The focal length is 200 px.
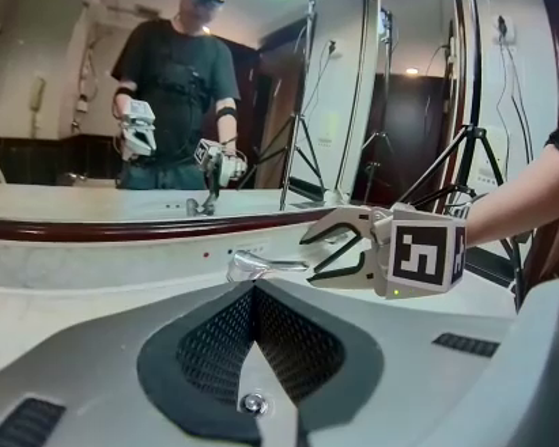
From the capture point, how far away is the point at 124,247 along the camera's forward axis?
0.288 metres

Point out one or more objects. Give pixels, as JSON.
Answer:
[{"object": "faucet", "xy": [246, 265]}]

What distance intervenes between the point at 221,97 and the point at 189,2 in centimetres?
44.5

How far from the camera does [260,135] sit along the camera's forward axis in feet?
5.755

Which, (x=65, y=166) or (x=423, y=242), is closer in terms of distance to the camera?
(x=423, y=242)

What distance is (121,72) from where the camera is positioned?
1.694 ft

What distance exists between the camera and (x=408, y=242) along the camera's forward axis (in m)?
0.188

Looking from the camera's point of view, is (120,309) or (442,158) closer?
(120,309)

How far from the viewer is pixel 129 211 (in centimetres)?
58.4

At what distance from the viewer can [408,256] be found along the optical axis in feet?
0.614

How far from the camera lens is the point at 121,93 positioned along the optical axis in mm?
530

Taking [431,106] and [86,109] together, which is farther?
[86,109]

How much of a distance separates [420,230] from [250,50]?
204.8 centimetres

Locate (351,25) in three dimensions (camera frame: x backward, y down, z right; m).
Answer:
(-0.775, -1.051, 0.443)

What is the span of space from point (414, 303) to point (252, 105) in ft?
6.103

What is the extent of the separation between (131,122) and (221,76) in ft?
1.681

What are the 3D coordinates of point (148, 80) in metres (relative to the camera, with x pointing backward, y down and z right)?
(-0.575, -0.544, -0.512)

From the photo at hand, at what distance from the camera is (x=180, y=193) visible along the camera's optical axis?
2.742 ft
